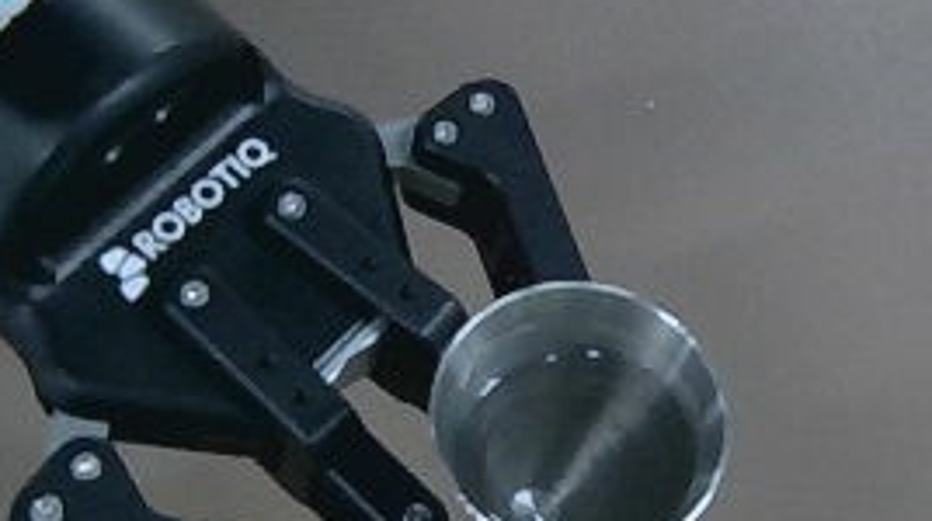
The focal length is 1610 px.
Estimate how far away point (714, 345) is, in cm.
51.1
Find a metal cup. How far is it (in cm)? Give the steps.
Position in the image: (579, 422)
Opposite edges: (432, 422), (725, 422)
Size in pixels = 725 - 432 = 293 px
Actual size ≈ 4.8 cm
Distance = focal length * actual size / size in pixels = 1610 * 4.8 / 293 = 26.4 cm
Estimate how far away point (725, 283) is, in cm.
52.3
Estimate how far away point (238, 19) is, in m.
0.604
